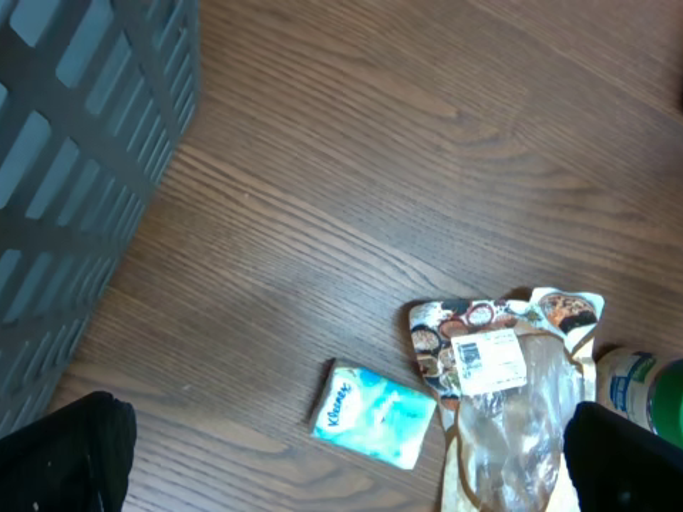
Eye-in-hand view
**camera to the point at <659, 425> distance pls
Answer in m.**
about 0.297 meters

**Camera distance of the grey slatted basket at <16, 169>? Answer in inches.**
about 5.1 inches

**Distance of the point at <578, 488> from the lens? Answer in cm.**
about 9.0 centimeters

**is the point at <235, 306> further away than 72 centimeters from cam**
no

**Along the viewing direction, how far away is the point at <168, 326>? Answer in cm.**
about 32.0 centimeters

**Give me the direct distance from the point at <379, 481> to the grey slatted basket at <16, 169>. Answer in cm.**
about 30.5 centimeters

